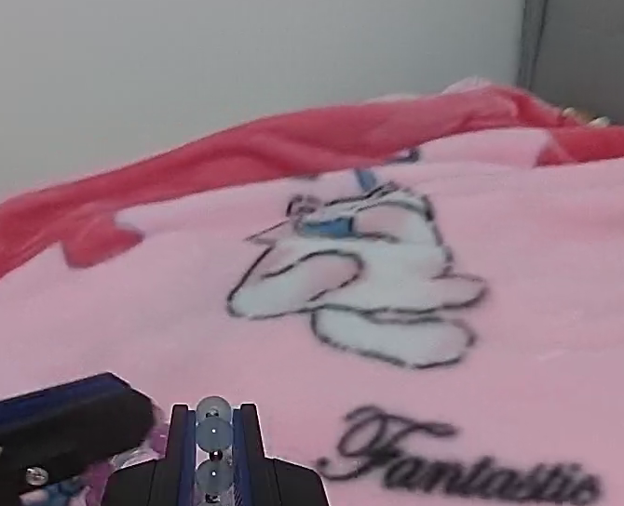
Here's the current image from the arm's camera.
Prompt: Who's farther from the camera here, point (343, 339) or point (495, 446)?
Response: Point (343, 339) is the farther one.

Prompt: Who's farther from the camera here, point (549, 172) or point (522, 21)?
Response: Point (522, 21) is the farther one.

Prompt: Who's farther from the camera here, point (198, 165) or point (193, 282)?
Response: Point (198, 165) is the farther one.

Prompt: If I'm looking through this camera, how far away is point (620, 352)? Measure in centimetres.
Response: The depth is 36.1 cm.

